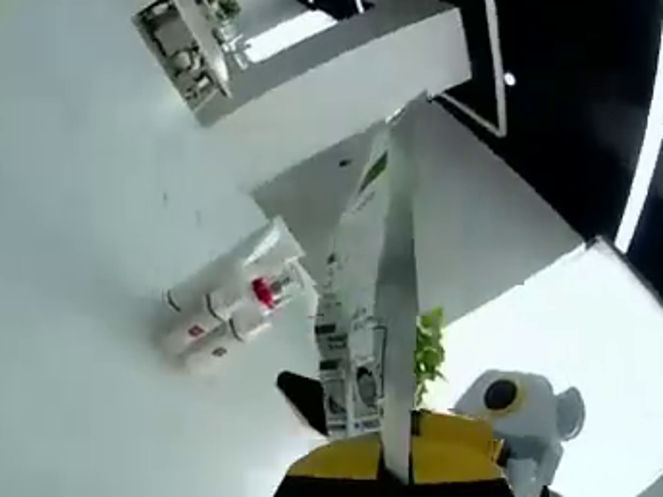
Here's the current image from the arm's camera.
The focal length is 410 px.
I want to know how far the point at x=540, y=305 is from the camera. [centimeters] 262.4 cm or so.
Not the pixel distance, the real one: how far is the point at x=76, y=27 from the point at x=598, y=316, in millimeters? Approximately 3128 mm.
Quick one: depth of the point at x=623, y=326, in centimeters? It's roughly 230.6 cm from the lens.
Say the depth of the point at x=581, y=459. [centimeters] The camera is 196.3 cm from the point at x=581, y=459.
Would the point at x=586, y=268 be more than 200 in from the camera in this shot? No
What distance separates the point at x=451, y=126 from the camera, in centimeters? That's 382.4 cm.
